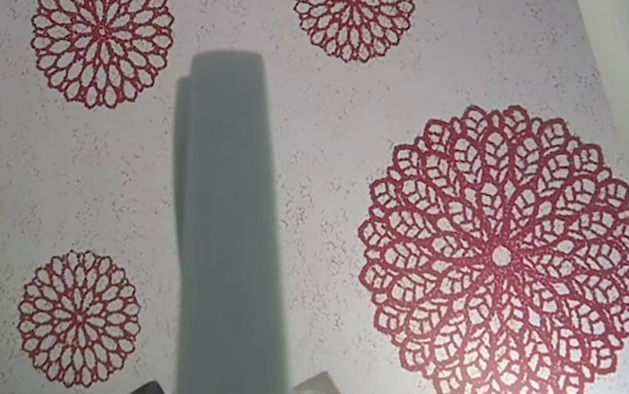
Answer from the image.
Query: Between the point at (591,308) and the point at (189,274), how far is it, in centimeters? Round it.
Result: Approx. 83 centimeters
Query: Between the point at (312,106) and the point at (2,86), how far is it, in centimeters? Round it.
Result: Approx. 44 centimeters
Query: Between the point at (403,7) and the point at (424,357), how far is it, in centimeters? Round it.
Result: Approx. 45 centimeters
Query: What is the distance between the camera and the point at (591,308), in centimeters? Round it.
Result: Approx. 79 centimeters
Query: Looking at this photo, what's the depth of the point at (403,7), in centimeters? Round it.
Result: Approx. 74 centimeters
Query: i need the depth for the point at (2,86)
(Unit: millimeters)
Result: Approx. 664 millimeters
